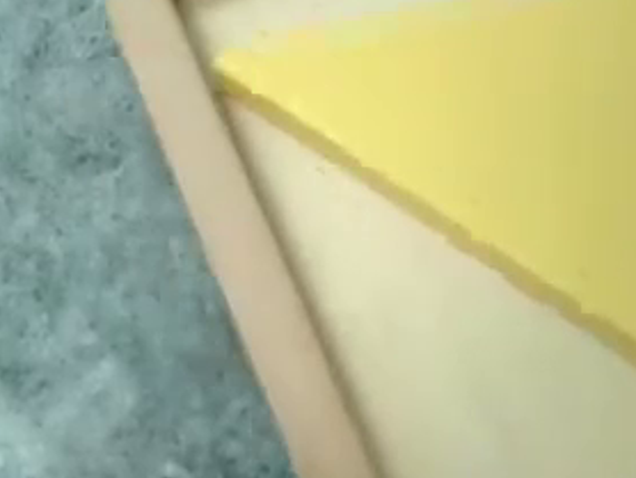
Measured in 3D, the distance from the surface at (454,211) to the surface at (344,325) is 2.3 cm.
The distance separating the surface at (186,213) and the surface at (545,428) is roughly 6.4 cm.
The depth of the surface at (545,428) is 14.5 cm.
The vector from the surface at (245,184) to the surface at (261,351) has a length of 2.6 cm.
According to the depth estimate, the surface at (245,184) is 15.8 cm from the camera.
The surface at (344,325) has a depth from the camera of 15.4 cm.
